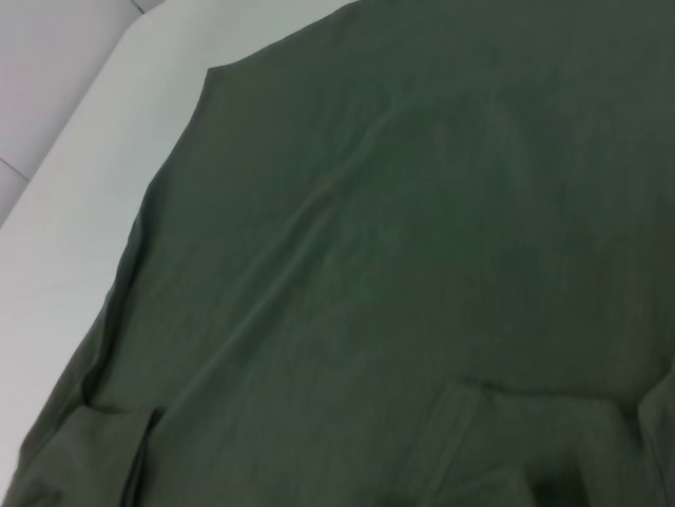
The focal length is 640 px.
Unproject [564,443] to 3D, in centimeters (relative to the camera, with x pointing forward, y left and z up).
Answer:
(24.5, -8.4, -7.1)

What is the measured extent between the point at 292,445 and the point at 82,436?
179mm

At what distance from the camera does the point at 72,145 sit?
89.6 cm

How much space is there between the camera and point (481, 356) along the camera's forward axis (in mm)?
293

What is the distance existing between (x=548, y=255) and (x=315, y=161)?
23.0 centimetres

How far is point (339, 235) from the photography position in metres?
0.414

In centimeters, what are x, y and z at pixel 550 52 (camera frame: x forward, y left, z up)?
(39.9, -12.8, 12.7)

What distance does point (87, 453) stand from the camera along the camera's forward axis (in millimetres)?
415

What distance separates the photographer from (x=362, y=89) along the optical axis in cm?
51.2

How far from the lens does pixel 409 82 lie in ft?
1.558

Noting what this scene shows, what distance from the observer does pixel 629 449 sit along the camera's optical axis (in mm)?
228

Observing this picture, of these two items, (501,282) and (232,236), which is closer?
(501,282)

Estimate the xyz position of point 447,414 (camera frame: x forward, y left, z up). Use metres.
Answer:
(0.285, -0.046, -0.070)

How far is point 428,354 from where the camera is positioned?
31.2 cm

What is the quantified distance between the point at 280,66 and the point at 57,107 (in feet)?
1.685

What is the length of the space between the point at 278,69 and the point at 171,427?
0.379m

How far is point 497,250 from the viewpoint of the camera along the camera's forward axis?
0.326m

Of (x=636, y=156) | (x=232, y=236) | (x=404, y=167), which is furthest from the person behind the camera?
(x=232, y=236)

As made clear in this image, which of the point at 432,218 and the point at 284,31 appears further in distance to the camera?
the point at 284,31

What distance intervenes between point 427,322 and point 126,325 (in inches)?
11.12

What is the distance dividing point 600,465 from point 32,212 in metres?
0.782

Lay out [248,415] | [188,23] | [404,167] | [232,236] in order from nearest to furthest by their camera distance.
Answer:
[248,415] < [404,167] < [232,236] < [188,23]

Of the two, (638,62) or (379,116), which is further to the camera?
(379,116)
